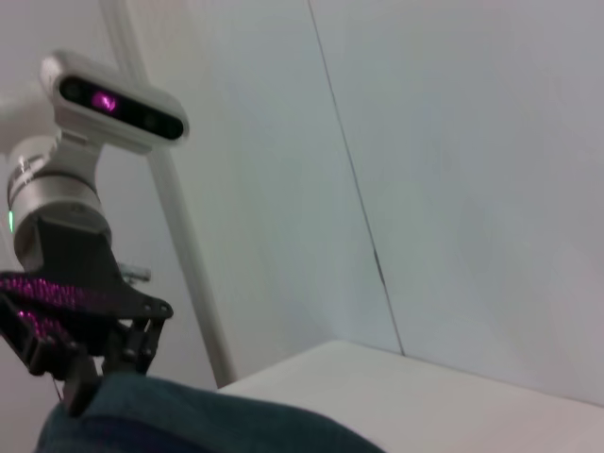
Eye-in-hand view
Work out how far pixel (x=485, y=119) is from the camera's viewpoint. Round it. Spell it out. Fifty-four centimetres.
Let me know whether pixel (x=566, y=305) is farther from the camera than 30 centimetres. Yes.
Need depth of pixel (x=261, y=275) from the camera. Round it. Spell it out. One hundred ten centimetres.
Next, the distance between pixel (x=566, y=305) and pixel (x=411, y=321). Round it. Spell it out. Twenty-four centimetres.
camera to pixel (x=411, y=321) distance pls
Round it. Spell it out. Seventy-four centimetres.
Camera distance of pixel (x=481, y=118)? Round it. Spell it out. Fifty-four centimetres.
How far away does pixel (x=274, y=388) sit from the point where this was shot? Round it. Spell it out. Eighty centimetres.
